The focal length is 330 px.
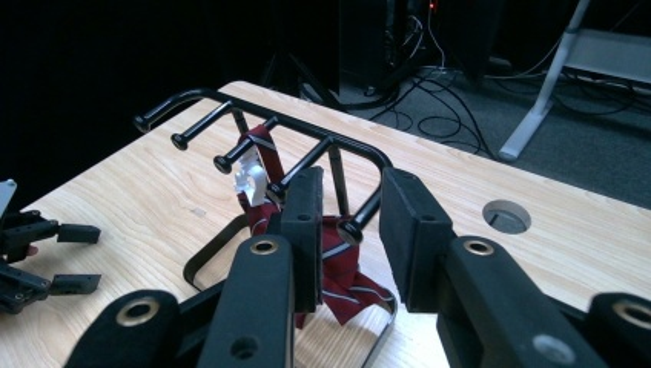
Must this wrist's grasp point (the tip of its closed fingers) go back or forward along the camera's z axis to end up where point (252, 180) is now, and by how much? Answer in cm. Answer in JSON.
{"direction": "forward", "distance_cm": 13.1}

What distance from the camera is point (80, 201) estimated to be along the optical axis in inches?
18.49

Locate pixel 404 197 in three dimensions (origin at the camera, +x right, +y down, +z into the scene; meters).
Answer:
(0.020, 0.003, 0.086)

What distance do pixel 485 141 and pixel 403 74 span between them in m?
0.567

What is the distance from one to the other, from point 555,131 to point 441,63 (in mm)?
683

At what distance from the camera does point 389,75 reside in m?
1.676

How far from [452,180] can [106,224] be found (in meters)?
0.449

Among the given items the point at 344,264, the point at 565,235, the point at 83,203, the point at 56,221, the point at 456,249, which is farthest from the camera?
the point at 83,203

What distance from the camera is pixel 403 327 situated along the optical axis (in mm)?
300

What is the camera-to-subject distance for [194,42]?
4.017ft

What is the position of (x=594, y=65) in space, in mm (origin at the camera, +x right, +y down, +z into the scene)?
(1032, -454, 1265)

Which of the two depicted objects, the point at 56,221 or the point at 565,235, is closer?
the point at 565,235

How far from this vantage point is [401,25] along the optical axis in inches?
66.64

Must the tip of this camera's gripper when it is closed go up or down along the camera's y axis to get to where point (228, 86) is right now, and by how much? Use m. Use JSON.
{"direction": "up", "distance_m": 0.201}

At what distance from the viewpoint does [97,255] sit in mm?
399

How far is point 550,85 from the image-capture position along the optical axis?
4.501 ft

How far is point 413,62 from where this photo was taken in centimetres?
177.4

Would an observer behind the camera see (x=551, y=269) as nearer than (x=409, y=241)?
No

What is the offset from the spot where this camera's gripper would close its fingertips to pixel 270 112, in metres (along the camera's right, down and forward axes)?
(-0.045, -0.054, 0.110)

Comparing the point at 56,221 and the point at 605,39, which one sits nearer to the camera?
the point at 56,221

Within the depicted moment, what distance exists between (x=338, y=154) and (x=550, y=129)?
62.66 inches

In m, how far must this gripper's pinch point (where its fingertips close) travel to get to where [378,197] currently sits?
0.051

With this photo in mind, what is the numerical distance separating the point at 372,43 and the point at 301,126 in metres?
1.464

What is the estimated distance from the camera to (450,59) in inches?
70.79

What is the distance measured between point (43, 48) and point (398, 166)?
98.3 centimetres

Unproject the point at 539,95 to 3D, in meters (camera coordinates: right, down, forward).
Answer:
(0.923, -0.378, 1.424)

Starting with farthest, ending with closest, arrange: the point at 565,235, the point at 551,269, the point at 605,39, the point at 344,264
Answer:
the point at 605,39
the point at 565,235
the point at 551,269
the point at 344,264
